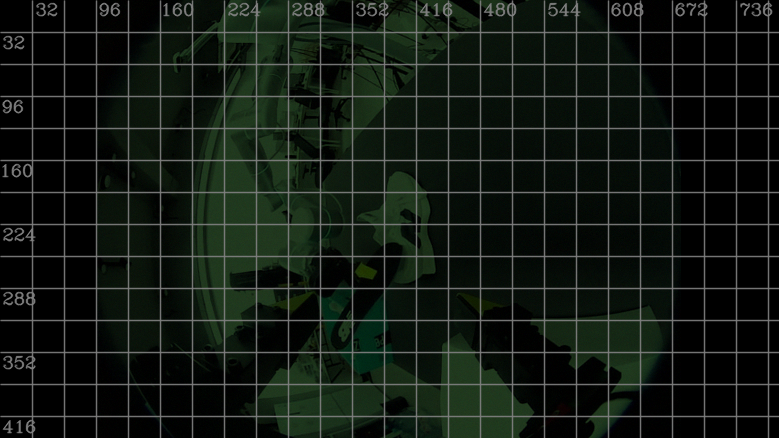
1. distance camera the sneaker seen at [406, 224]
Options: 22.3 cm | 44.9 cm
44.9 cm
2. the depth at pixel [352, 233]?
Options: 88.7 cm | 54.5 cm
88.7 cm
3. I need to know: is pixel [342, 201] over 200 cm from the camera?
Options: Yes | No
No
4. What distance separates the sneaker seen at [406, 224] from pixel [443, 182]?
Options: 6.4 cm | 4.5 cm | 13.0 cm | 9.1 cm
13.0 cm
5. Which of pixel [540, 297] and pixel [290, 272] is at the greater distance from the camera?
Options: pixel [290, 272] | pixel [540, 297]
pixel [290, 272]
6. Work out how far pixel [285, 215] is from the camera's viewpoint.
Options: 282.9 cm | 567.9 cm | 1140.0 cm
282.9 cm
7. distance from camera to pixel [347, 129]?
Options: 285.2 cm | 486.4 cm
285.2 cm
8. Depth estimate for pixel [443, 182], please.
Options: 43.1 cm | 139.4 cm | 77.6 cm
43.1 cm
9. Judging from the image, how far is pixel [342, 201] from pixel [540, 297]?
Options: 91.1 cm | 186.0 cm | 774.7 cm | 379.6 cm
91.1 cm
